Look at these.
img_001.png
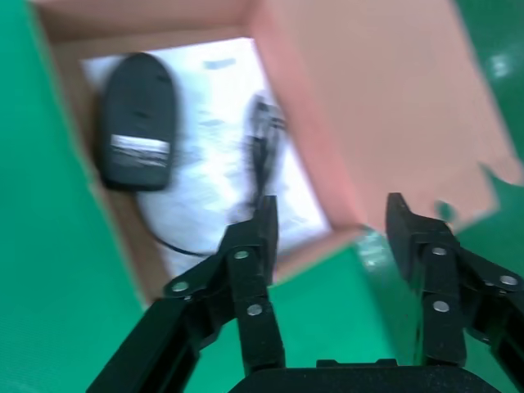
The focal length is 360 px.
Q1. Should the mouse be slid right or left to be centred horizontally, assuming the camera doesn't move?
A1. right

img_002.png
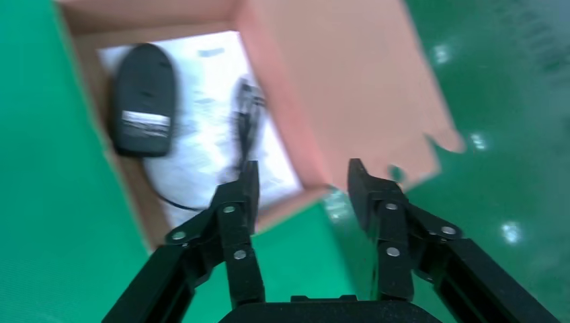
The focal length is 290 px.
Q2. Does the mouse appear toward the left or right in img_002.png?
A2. left

